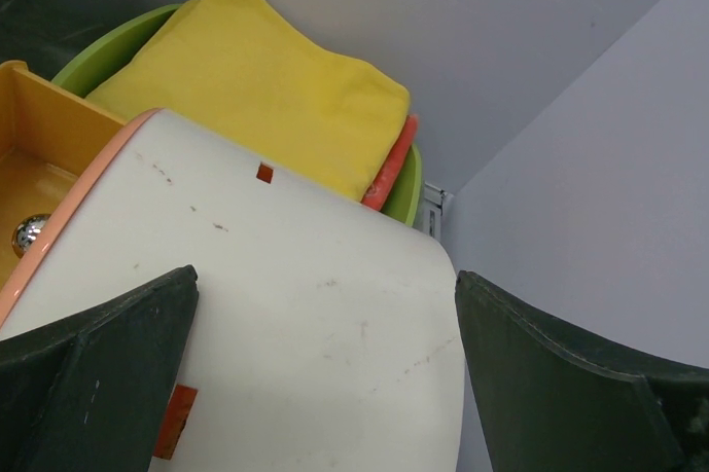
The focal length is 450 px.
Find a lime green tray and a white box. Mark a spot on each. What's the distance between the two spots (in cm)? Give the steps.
Lime green tray: at (116, 47), depth ≈ 44.1 cm
White box: at (306, 320), depth ≈ 17.3 cm
Difference across the image ≈ 29.9 cm
Depth difference = 44.1 − 17.3 = 26.8 cm
Total distance = √(difference across the image² + depth difference²) = √(29.9² + 26.8²) = 40.2 cm
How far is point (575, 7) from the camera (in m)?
0.47
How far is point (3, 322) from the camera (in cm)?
12.8
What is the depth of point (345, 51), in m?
0.55
